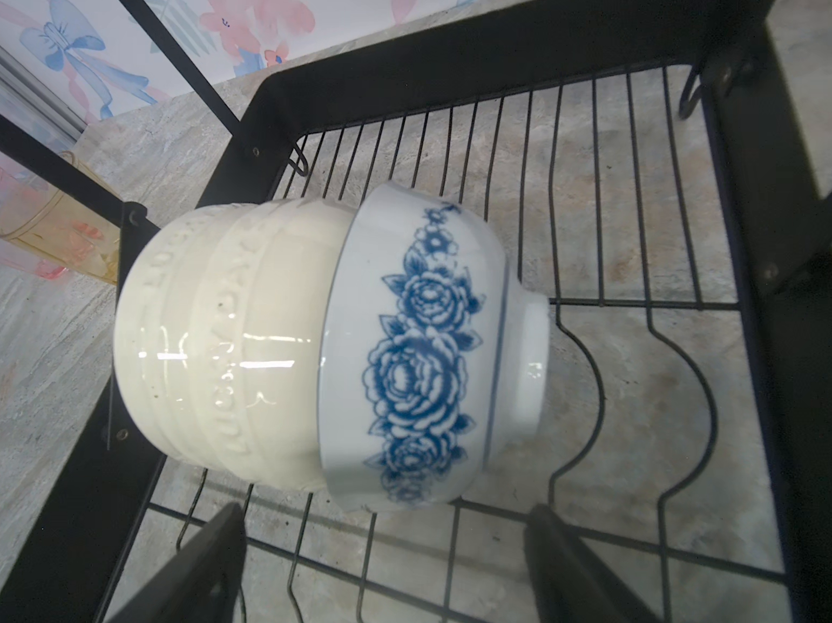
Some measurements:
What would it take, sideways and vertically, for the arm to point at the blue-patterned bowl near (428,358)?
right: 1.2 cm / up: 3.8 cm

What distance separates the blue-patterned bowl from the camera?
9.1 cm

